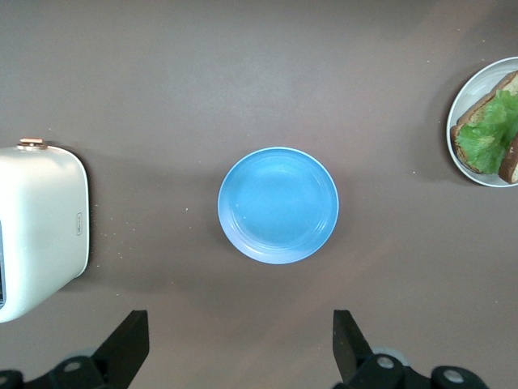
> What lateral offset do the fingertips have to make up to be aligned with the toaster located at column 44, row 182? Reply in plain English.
11 in left, more or less.
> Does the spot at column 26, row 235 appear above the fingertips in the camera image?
Yes.
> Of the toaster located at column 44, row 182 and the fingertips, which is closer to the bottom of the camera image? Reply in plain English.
The fingertips are closer to the bottom edge than the toaster located at column 44, row 182.
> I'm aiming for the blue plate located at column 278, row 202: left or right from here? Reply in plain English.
Right.
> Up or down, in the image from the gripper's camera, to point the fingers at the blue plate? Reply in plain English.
The gripper should go up.
